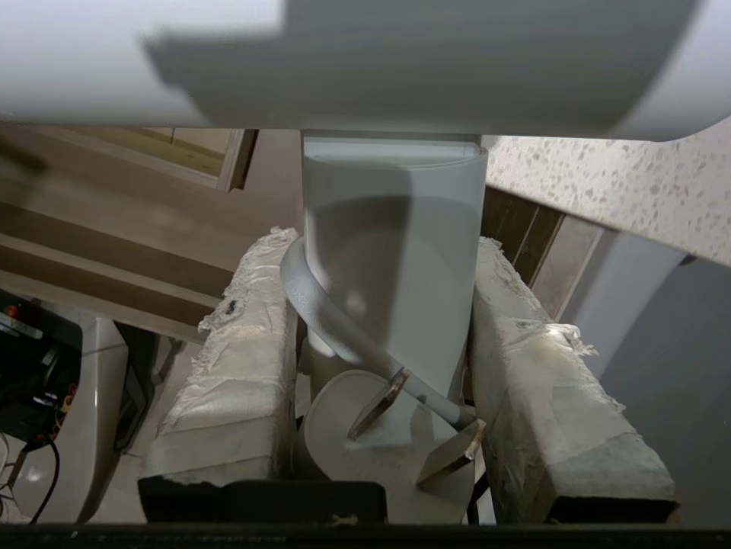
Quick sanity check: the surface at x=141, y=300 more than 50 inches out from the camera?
No.
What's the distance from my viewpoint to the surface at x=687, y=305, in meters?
0.559 meters.
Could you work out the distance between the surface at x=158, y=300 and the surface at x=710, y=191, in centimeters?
66.6 centimeters.
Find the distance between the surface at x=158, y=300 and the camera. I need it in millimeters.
712 millimeters.
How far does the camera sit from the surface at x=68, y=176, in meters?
0.776 meters.
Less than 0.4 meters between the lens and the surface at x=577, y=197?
Yes.
